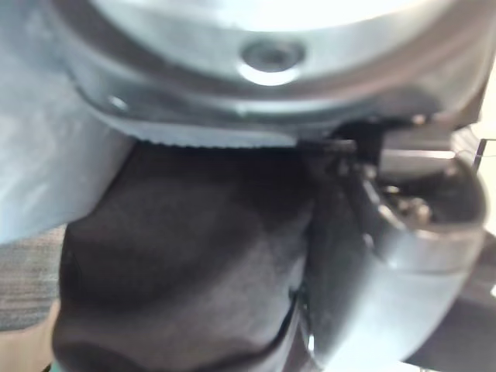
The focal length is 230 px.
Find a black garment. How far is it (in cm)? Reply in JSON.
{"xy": [181, 204], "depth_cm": 8.8}
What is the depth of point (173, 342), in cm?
8.3
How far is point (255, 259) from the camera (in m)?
0.084
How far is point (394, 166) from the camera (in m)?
0.049
